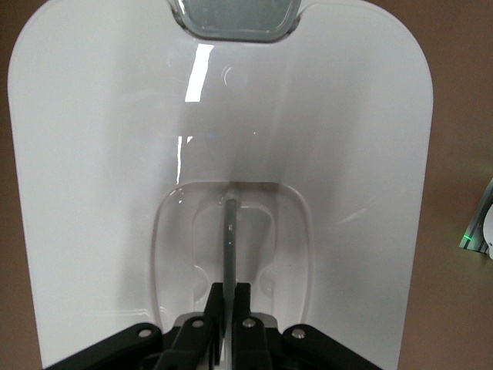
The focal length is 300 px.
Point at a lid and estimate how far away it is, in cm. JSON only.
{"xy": [115, 154], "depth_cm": 17.9}
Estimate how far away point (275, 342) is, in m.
0.11
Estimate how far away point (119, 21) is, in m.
0.16
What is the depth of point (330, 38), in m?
0.17
